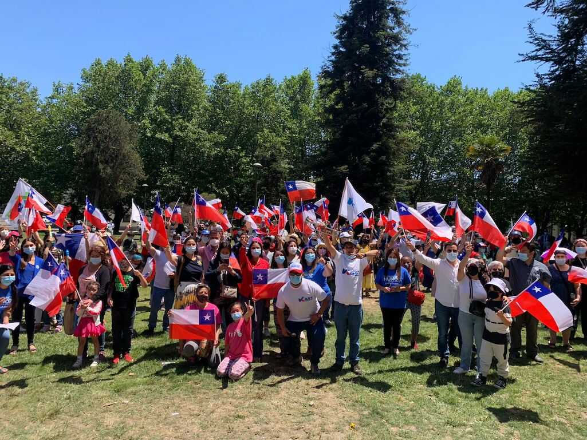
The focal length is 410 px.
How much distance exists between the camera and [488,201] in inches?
1307

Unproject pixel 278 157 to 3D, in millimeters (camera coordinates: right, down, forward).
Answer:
(-1654, -6740, 44062)

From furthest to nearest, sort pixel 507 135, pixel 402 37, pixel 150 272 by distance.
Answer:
pixel 507 135 > pixel 402 37 > pixel 150 272

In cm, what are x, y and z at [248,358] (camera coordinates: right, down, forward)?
(-76, 234, 696)

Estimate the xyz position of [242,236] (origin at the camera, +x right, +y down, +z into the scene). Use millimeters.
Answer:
(-1012, 330, 8180)

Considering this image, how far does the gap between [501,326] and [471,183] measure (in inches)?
1673

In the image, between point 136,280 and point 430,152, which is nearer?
point 136,280

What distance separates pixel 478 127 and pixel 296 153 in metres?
20.1

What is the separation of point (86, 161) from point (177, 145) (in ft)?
30.3

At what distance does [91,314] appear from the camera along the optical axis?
703 centimetres

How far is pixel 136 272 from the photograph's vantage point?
7383 millimetres

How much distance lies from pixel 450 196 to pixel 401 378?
41501 millimetres

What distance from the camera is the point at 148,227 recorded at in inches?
557

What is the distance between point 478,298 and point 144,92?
48.3m

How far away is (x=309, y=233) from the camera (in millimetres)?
14156

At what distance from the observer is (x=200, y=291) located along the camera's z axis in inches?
276

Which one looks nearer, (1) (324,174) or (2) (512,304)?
(2) (512,304)

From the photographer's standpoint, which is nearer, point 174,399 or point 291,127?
point 174,399

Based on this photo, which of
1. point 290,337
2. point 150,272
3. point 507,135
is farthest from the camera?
point 507,135

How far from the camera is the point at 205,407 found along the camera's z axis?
18.8 feet

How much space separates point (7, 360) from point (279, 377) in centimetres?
492

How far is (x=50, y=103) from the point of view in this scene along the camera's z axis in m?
47.8

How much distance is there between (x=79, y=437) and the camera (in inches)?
198
